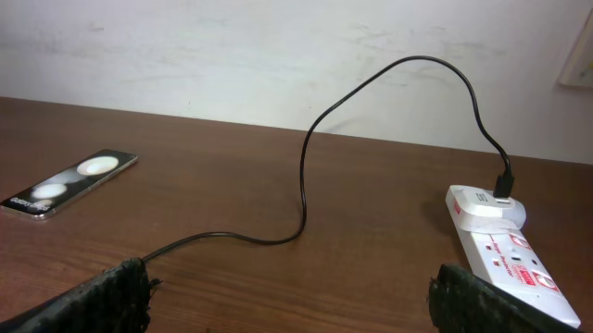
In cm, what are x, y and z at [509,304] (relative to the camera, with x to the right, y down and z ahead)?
(4.8, 3.1, 6.6)

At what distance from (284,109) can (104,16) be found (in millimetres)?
403

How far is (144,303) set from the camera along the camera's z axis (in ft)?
0.30

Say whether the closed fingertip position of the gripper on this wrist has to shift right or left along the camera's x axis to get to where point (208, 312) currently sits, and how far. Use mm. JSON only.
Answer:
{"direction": "left", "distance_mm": 76}

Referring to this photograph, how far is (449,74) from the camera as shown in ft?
1.74

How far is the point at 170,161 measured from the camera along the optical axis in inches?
19.36

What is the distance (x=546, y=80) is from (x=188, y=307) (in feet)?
2.09

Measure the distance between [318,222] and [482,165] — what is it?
1.157 ft

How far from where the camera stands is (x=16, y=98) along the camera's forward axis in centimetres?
72.2

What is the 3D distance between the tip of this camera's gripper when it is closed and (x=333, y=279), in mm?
226

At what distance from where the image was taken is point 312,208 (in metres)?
0.40

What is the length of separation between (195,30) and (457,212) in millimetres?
540

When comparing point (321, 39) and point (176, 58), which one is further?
point (176, 58)

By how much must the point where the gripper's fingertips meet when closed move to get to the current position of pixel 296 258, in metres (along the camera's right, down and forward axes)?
(0.004, 0.066, 0.229)

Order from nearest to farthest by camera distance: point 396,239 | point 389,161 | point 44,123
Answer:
1. point 396,239
2. point 389,161
3. point 44,123

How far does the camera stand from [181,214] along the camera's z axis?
1.242ft

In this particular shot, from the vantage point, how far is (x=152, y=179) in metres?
0.44

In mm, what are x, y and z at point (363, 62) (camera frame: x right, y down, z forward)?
(127, -188, 546)

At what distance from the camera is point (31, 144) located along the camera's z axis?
51.9 cm

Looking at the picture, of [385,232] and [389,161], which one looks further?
[389,161]

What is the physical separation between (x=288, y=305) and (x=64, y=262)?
234mm

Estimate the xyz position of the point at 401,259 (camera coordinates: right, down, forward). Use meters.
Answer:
(0.119, 0.104, 0.330)

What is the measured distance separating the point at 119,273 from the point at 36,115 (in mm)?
761

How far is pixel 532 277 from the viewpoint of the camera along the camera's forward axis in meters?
0.28

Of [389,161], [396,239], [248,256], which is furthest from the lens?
[389,161]

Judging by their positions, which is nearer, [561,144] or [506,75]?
[506,75]

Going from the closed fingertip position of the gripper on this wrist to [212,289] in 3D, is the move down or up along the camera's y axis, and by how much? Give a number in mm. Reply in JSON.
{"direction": "down", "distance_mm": 83}
